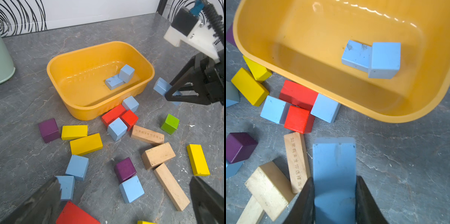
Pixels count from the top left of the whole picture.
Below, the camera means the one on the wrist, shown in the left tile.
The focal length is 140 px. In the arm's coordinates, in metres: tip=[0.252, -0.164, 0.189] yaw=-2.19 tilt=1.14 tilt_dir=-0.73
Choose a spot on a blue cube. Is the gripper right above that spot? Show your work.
Blue cube: pixel (131, 188)
Going straight down, the gripper lands at: (100, 201)
Gap right in the image ~ 0.049 m
Gap up in the image ~ 0.015 m
Image right, in the arm's axes = (cos(yaw), sin(yaw)) = (cos(-2.19), sin(-2.19)) = (-0.580, -0.814)
Image up, in the arm's axes = (-sin(yaw), cos(yaw)) = (0.814, -0.580)
Move = gap right * image right + gap up * image up = 0.049 * (-0.580, -0.814) + 0.015 * (0.814, -0.580) = (-0.016, -0.049) m
Target = tip + move = (0.252, -0.164) + (-0.016, -0.049) = (0.236, -0.213) m
Distance to move = sqrt((-0.016)**2 + (-0.049)**2) = 0.052 m
Lined up (within 0.02 m)? 0.052 >= 0.02, so no
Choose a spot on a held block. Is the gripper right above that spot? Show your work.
Held block: pixel (161, 86)
Going straight down, the gripper lands at: (100, 201)
Gap right in the image ~ 0.098 m
Gap up in the image ~ 0.178 m
Image right, in the arm's axes = (cos(yaw), sin(yaw)) = (cos(-2.19), sin(-2.19)) = (-0.580, -0.814)
Image up, in the arm's axes = (-sin(yaw), cos(yaw)) = (0.814, -0.580)
Move = gap right * image right + gap up * image up = 0.098 * (-0.580, -0.814) + 0.178 * (0.814, -0.580) = (0.088, -0.183) m
Target = tip + move = (0.252, -0.164) + (0.088, -0.183) = (0.340, -0.347) m
Distance to move = sqrt(0.088**2 + (-0.183)**2) = 0.203 m
Lined up (within 0.02 m)? 0.203 >= 0.02, so no
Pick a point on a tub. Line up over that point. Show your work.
Tub: pixel (59, 61)
Going straight down, the gripper lands at: (100, 201)
Gap right in the image ~ -0.126 m
Gap up in the image ~ 0.254 m
Image right, in the arm's axes = (cos(yaw), sin(yaw)) = (cos(-2.19), sin(-2.19)) = (-0.580, -0.814)
Image up, in the arm's axes = (-sin(yaw), cos(yaw)) = (0.814, -0.580)
Move = gap right * image right + gap up * image up = -0.126 * (-0.580, -0.814) + 0.254 * (0.814, -0.580) = (0.280, -0.045) m
Target = tip + move = (0.252, -0.164) + (0.280, -0.045) = (0.532, -0.209) m
Distance to move = sqrt(0.280**2 + (-0.045)**2) = 0.284 m
Lined up to begin with (within 0.02 m)? 0.284 >= 0.02, so no
